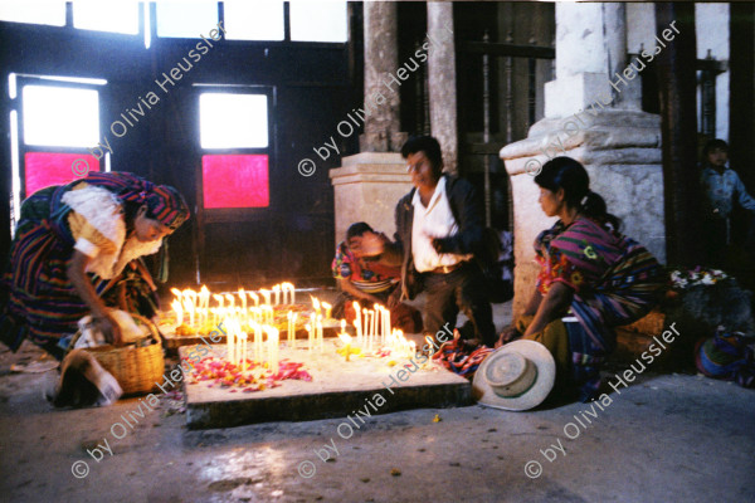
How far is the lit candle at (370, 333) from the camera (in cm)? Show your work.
Edge pixels: (370, 309), (369, 351)
True size ≈ 34.3 cm
Apparent size = √((370 - 369)² + (351 - 309)²) = 42 px
Focal length ≈ 630 px
Distance from the camera = focal length × true size / apparent size = 630 × 34.3 / 42 = 514.5 cm
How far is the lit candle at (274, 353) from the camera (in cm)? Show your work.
Edge pixels: (272, 326), (273, 373)
True size ≈ 29.6 cm
Apparent size = √((273 - 272)² + (373 - 326)²) = 47 px
Distance from the camera = focal length × true size / apparent size = 630 × 29.6 / 47 = 396.8 cm
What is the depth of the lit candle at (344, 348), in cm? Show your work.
Edge pixels: (344, 332), (347, 361)
True size ≈ 19.5 cm
Apparent size = √((347 - 344)² + (361 - 332)²) = 29 px
Distance from the camera = focal length × true size / apparent size = 630 × 19.5 / 29 = 423.6 cm
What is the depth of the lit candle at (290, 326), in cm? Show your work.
Edge pixels: (290, 310), (290, 342)
True size ≈ 24.6 cm
Apparent size = 342 - 310 = 32 px
Distance from the camera = focal length × true size / apparent size = 630 × 24.6 / 32 = 484.3 cm
